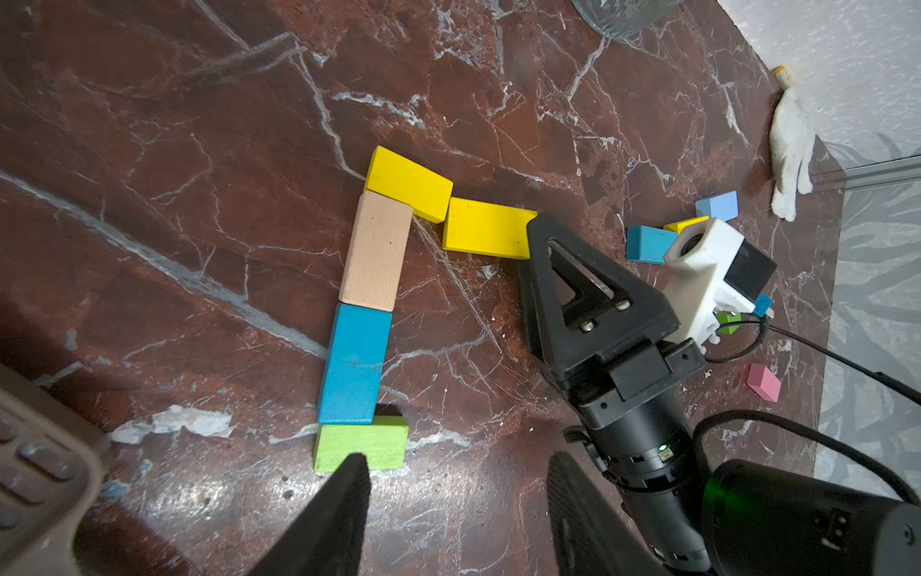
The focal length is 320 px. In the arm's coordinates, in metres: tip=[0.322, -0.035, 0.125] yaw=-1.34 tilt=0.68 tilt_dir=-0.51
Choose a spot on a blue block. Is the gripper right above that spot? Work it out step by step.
Blue block: at (356, 353)
Where the gripper would land: (374, 384)
Error right in the picture: about -0.009 m
Error up in the picture: about 0.018 m
Picture right, in the arm's axes = (cos(yaw), sin(yaw)) = (cos(-1.34), sin(-1.34)) = (0.229, -0.973)
Picture up, in the arm's axes = (-sin(yaw), cos(yaw)) = (0.973, 0.229)
Move = error right * picture right + error up * picture up = -0.009 * (0.229, -0.973) + 0.018 * (0.973, 0.229) = (0.015, 0.013) m
Goal = tip + move = (0.322, -0.035) + (0.015, 0.013) = (0.337, -0.022) m
Distance to move = sqrt(0.015^2 + 0.013^2) = 0.01985 m
Lined up (within 0.02 m)? 0.01985 < 0.02, so yes
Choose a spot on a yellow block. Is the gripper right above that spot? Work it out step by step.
Yellow block: at (398, 178)
Where the gripper would land: (374, 384)
Error right in the picture: about 0.014 m
Error up in the picture: about 0.111 m
Picture right, in the arm's axes = (cos(yaw), sin(yaw)) = (cos(-1.34), sin(-1.34)) = (0.229, -0.973)
Picture up, in the arm's axes = (-sin(yaw), cos(yaw)) = (0.973, 0.229)
Move = error right * picture right + error up * picture up = 0.014 * (0.229, -0.973) + 0.111 * (0.973, 0.229) = (0.111, 0.012) m
Goal = tip + move = (0.322, -0.035) + (0.111, 0.012) = (0.433, -0.023) m
Distance to move = sqrt(0.111^2 + 0.012^2) = 0.112 m
Lined up (within 0.02 m)? 0.112 >= 0.02, so no
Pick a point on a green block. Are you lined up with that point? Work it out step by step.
Green block: at (379, 438)
Where the gripper would land: (374, 384)
Error right in the picture: about 0.004 m
Error up in the picture: about -0.031 m
Picture right, in the arm's axes = (cos(yaw), sin(yaw)) = (cos(-1.34), sin(-1.34)) = (0.229, -0.973)
Picture up, in the arm's axes = (-sin(yaw), cos(yaw)) = (0.973, 0.229)
Move = error right * picture right + error up * picture up = 0.004 * (0.229, -0.973) + (-0.031) * (0.973, 0.229) = (-0.029, -0.011) m
Goal = tip + move = (0.322, -0.035) + (-0.029, -0.011) = (0.293, -0.046) m
Distance to move = sqrt((-0.029)^2 + (-0.011)^2) = 0.031 m
Lined up (within 0.02 m)? 0.031 >= 0.02, so no
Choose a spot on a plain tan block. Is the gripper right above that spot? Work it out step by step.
Plain tan block: at (385, 217)
Where the gripper would land: (374, 384)
Error right in the picture: about 0.005 m
Error up in the picture: about 0.088 m
Picture right, in the arm's axes = (cos(yaw), sin(yaw)) = (cos(-1.34), sin(-1.34)) = (0.229, -0.973)
Picture up, in the arm's axes = (-sin(yaw), cos(yaw)) = (0.973, 0.229)
Move = error right * picture right + error up * picture up = 0.005 * (0.229, -0.973) + 0.088 * (0.973, 0.229) = (0.087, 0.015) m
Goal = tip + move = (0.322, -0.035) + (0.087, 0.015) = (0.409, -0.020) m
Distance to move = sqrt(0.087^2 + 0.015^2) = 0.088 m
Lined up (within 0.02 m)? 0.088 >= 0.02, so no
